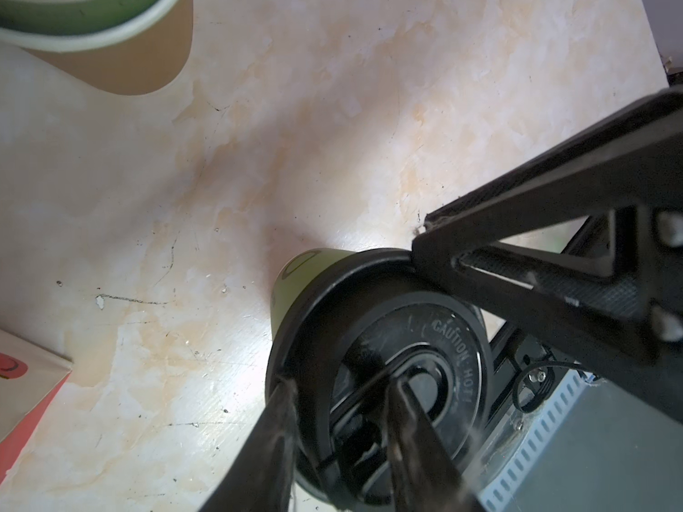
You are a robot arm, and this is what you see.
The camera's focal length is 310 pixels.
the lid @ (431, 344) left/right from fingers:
right by 31mm
